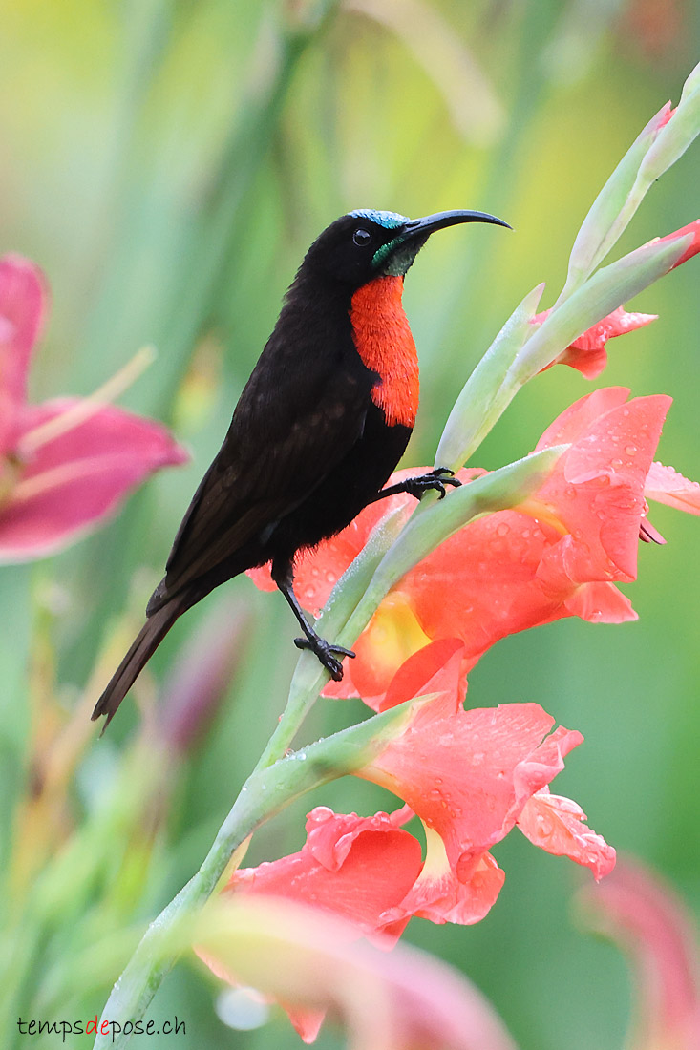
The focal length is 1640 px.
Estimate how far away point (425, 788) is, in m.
0.285
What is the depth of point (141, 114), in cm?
46.5
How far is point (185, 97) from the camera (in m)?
0.524
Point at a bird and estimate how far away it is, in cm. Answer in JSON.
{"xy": [306, 430], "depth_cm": 38.5}
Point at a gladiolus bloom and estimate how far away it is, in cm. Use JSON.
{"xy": [513, 548], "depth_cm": 30.9}
